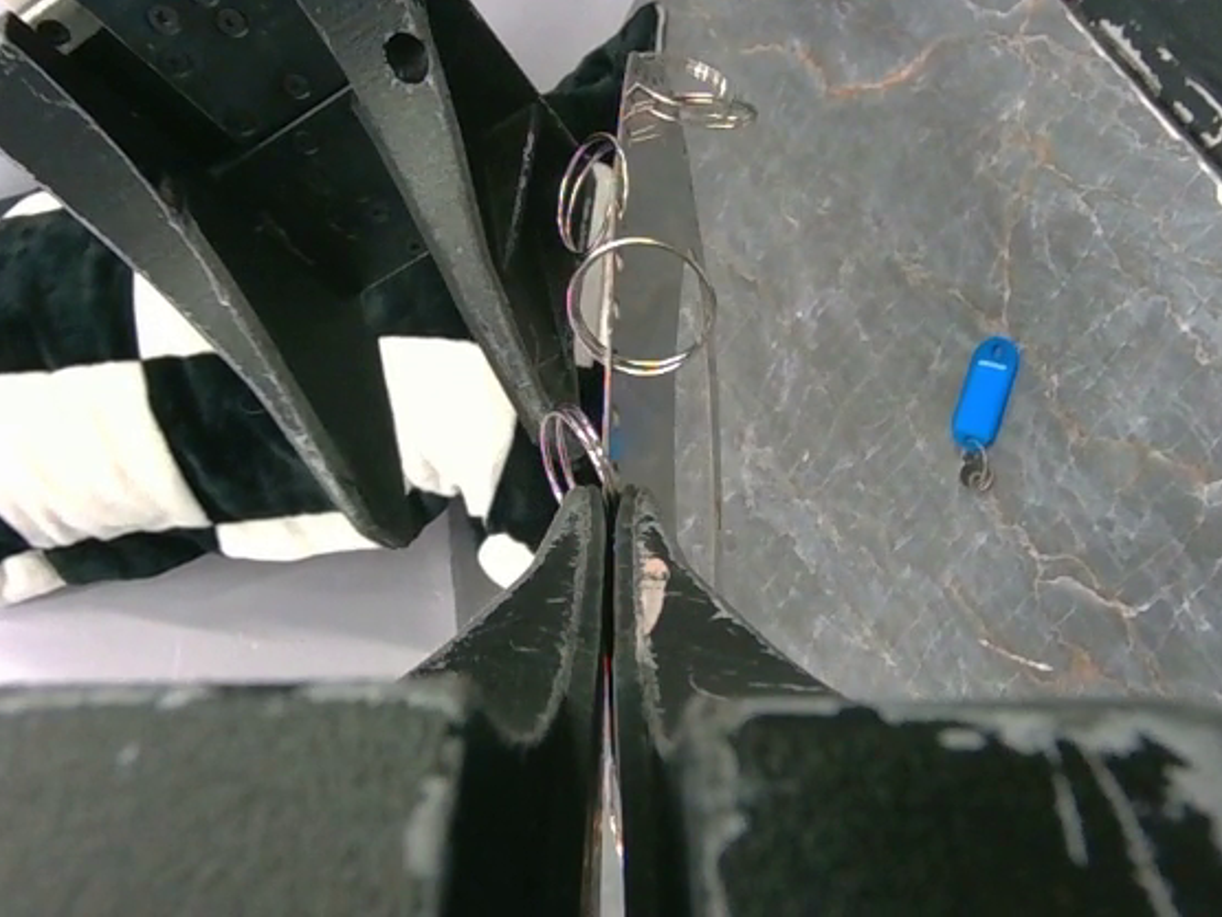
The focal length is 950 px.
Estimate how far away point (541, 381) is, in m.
0.183
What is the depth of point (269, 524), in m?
0.735
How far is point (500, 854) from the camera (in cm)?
4.3
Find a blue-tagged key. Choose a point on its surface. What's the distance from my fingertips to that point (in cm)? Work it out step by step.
Where the fingertips would meet: pixel (613, 511), depth ≈ 14.9 cm
Blue-tagged key: pixel (996, 357), depth ≈ 39.7 cm
Forward = object depth - fingertip depth = 39.7 - 14.9 = 24.8 cm
Right of the fingertips ≈ 15.7 cm
Down from the fingertips ≈ -3.3 cm
Straight-line distance = sqrt(forward^2 + right^2 + down^2) = sqrt(24.8^2 + 15.7^2 + (-3.3)^2) = 29.5 cm
